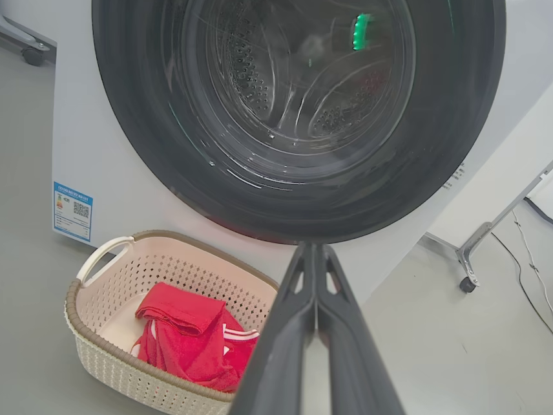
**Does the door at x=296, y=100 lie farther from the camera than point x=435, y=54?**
yes

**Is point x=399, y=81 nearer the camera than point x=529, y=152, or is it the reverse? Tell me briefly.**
Point x=399, y=81 is the nearer one.

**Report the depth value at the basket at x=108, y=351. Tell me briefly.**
Roughly 14.0 in.

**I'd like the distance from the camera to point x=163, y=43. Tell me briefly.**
The camera is 15.7 in from point x=163, y=43.

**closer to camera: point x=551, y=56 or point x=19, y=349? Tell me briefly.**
That would be point x=551, y=56.

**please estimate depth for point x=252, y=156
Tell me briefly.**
Point x=252, y=156 sits about 18.4 in away.

